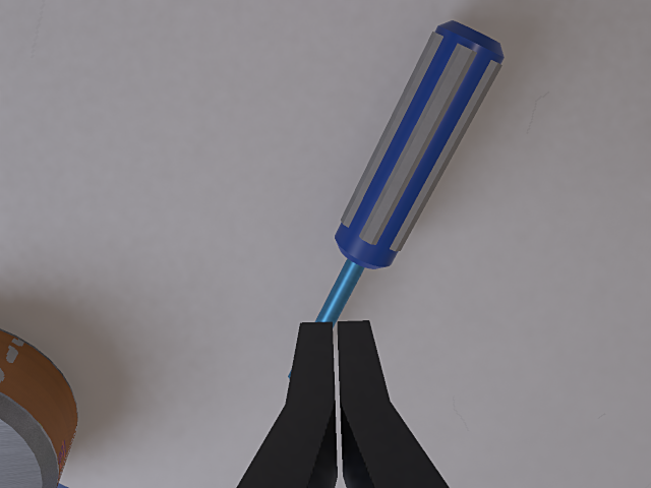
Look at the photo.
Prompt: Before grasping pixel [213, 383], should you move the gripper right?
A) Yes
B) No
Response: B)

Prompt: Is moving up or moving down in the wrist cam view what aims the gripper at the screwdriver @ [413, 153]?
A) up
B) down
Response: A)

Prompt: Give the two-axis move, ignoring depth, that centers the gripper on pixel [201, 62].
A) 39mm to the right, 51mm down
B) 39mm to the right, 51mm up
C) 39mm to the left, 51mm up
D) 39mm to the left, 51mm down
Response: C)

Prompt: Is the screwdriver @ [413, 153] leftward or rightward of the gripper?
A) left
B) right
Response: B)

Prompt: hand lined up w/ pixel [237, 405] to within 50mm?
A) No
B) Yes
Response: A)

